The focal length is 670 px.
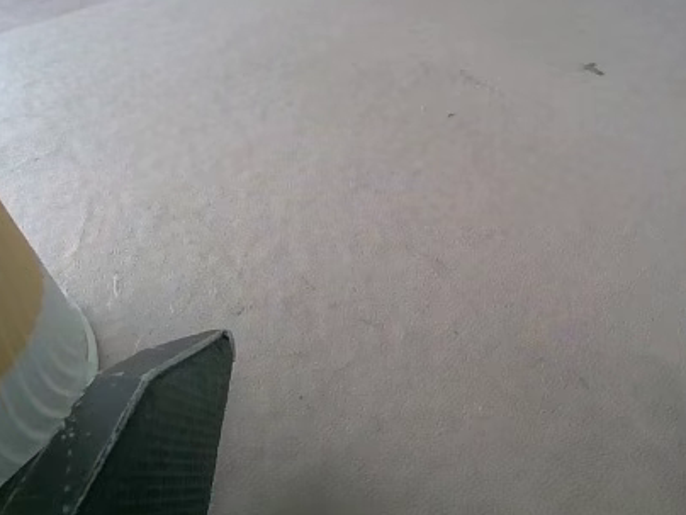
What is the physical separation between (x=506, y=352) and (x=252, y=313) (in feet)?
0.16

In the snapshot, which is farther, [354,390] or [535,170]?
[535,170]

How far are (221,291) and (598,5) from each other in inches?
7.50

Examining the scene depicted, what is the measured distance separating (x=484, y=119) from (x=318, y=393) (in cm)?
10.4

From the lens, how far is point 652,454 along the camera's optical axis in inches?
3.99

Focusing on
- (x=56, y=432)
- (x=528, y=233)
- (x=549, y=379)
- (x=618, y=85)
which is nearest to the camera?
(x=56, y=432)

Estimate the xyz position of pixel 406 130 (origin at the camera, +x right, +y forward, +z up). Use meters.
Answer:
(0.018, 0.186, 0.035)

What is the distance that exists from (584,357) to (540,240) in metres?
0.04

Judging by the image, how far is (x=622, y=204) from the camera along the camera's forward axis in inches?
6.03

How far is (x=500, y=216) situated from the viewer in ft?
0.50

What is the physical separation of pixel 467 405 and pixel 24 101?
0.553ft

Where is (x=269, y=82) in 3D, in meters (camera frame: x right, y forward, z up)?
(-0.022, 0.213, 0.053)

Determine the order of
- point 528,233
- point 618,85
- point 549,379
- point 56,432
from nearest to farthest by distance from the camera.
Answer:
point 56,432, point 549,379, point 528,233, point 618,85

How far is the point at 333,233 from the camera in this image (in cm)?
15.2

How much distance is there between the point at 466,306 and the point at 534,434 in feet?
0.10

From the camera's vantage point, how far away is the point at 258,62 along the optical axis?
225 millimetres

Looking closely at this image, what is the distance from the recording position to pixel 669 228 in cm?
14.5

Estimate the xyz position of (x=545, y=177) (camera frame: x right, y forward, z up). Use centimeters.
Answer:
(5.0, 16.4, 2.0)

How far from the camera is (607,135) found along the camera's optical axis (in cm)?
17.7

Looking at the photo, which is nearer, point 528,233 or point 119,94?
point 528,233

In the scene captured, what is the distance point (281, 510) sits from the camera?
10.1cm

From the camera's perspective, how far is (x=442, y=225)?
15.2 centimetres

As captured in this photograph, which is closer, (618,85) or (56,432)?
(56,432)
